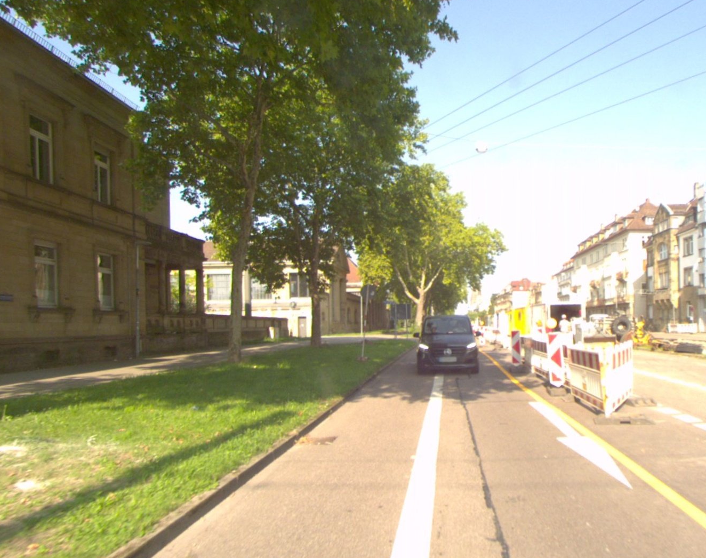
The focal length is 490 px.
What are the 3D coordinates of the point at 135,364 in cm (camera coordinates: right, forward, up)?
(-739, 1867, -312)

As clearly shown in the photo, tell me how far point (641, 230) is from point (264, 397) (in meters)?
74.1

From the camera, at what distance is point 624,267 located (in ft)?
230

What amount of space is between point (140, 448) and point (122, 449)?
182 mm

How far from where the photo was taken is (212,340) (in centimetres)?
2724

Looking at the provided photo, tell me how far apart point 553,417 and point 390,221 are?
19030mm

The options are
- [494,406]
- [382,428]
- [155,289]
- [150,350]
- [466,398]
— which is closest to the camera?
[382,428]

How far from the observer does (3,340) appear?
15.2 m

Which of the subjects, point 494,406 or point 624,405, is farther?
point 494,406

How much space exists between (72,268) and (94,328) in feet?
7.13

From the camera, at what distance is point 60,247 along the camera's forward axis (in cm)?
1752

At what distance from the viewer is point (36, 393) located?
38.6 feet

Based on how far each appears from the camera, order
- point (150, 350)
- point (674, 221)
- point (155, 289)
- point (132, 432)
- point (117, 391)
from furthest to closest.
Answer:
point (674, 221), point (155, 289), point (150, 350), point (117, 391), point (132, 432)

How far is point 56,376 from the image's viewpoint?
15.2 m

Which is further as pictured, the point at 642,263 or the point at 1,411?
the point at 642,263

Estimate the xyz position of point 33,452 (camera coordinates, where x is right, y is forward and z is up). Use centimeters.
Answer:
(-365, 635, -208)

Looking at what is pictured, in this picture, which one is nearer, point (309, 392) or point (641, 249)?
point (309, 392)

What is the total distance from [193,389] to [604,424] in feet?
29.2

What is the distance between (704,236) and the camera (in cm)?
4683

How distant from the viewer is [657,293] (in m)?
55.8

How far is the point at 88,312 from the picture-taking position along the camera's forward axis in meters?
18.4

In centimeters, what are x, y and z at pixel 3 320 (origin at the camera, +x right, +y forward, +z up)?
(-922, 1526, -127)

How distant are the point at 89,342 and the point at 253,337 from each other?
14.7 metres
